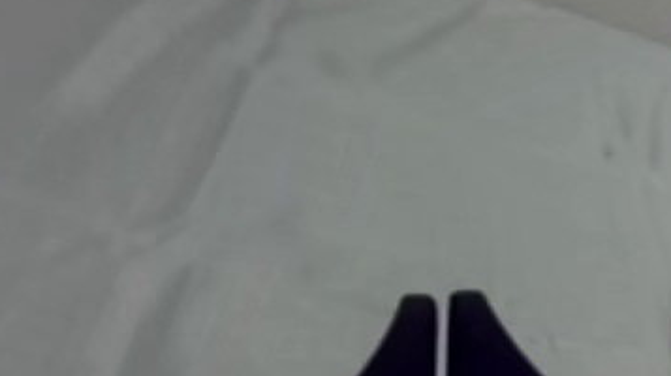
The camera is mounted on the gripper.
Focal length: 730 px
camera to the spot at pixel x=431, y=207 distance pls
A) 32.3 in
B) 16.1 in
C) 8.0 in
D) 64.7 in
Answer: B
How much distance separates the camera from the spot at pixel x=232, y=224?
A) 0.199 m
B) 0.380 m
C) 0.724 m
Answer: B
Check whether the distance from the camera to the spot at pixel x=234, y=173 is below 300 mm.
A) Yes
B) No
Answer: B
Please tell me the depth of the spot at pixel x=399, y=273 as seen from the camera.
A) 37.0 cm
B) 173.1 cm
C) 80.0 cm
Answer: A
